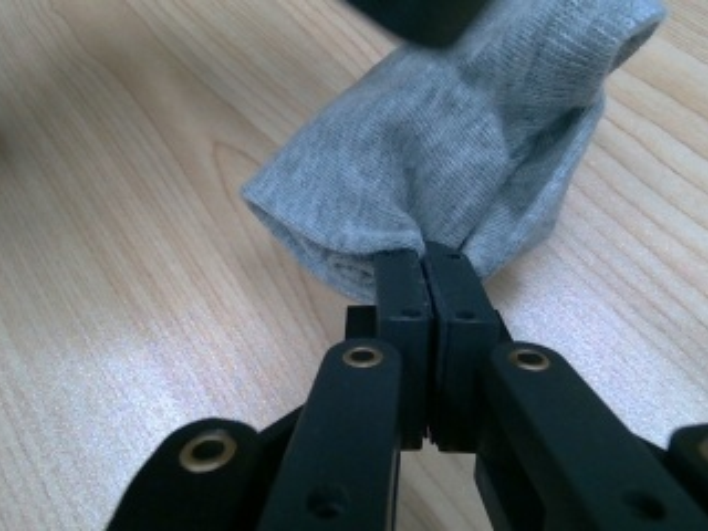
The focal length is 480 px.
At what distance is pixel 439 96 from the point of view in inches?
3.32

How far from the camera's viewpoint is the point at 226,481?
0.049 m

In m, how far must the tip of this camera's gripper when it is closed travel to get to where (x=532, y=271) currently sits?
0.030

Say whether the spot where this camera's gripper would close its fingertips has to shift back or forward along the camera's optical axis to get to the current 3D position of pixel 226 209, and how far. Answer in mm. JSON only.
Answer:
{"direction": "forward", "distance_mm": 23}

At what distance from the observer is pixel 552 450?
50 millimetres

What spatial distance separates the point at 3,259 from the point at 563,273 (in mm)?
149

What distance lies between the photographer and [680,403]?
0.327ft

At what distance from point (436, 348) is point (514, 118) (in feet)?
0.143

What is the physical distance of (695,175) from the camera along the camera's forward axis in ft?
0.405

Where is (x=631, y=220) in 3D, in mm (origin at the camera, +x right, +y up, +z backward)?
(71, 12, -120)

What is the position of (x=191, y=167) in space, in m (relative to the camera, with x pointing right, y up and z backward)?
(-0.047, 0.029, -0.142)

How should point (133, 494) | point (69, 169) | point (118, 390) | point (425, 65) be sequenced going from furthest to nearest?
point (69, 169) → point (118, 390) → point (425, 65) → point (133, 494)

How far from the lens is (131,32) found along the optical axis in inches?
6.73

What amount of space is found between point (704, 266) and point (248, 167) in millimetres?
122

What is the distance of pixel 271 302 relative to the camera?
4.76 inches

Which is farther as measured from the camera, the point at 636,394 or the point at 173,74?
the point at 173,74

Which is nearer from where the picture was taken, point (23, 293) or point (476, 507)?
point (476, 507)

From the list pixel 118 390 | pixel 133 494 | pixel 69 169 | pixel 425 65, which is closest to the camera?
pixel 133 494

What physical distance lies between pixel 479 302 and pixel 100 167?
0.408 ft

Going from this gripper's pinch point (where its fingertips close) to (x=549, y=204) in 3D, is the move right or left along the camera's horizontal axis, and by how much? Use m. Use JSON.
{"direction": "right", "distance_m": 0.021}

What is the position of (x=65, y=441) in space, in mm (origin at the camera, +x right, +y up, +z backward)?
(-65, -40, -112)

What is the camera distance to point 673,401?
10.0 cm

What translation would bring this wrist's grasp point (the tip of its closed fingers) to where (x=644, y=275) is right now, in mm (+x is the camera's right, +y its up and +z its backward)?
(56, 4, -1)

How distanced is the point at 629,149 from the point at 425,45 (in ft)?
0.311

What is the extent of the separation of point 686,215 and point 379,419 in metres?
0.109

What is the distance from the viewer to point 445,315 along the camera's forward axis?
70 mm

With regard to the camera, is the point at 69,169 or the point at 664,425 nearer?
the point at 664,425
